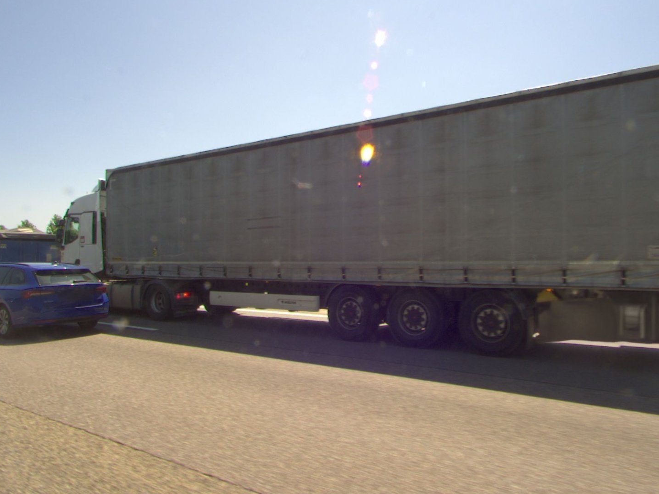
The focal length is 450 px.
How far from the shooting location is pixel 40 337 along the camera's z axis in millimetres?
8954

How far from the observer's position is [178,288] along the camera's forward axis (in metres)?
11.4

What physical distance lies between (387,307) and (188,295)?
5559 millimetres

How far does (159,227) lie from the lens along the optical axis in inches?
455

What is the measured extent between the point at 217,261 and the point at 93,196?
5857 millimetres

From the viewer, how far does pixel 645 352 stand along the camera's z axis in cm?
732

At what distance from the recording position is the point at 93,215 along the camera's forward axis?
13.5 metres

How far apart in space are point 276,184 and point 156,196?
4.03 m

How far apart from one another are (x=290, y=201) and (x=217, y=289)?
3.16 m

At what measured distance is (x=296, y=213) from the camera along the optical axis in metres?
9.09

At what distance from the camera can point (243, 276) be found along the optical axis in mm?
9859

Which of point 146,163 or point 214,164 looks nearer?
point 214,164

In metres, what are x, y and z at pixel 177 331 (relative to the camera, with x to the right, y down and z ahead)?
(-3.28, 1.76, 9.79)

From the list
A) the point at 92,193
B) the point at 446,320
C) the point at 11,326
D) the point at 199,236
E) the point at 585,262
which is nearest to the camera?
the point at 585,262

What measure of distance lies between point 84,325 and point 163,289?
1.89 m

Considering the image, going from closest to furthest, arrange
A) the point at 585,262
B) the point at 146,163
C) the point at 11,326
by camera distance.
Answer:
the point at 585,262 < the point at 11,326 < the point at 146,163

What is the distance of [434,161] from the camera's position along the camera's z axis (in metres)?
7.48

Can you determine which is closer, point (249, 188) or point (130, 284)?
point (249, 188)

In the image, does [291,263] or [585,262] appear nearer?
[585,262]

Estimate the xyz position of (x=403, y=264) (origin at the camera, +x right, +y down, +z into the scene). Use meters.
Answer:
(1.28, 0.29, 7.70)

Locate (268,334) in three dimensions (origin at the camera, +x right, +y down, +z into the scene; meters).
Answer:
(-1.24, 1.73, 9.18)

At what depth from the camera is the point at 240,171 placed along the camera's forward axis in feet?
32.8

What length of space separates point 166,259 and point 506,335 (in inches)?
325
